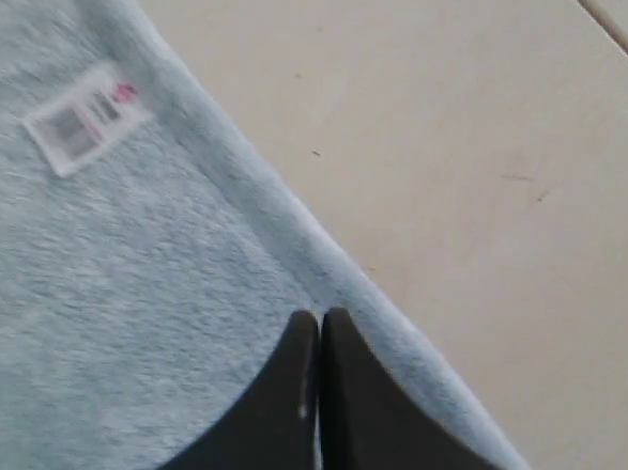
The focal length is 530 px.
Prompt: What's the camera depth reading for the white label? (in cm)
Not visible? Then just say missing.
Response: 24.8

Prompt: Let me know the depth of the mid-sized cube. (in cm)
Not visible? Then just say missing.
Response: missing

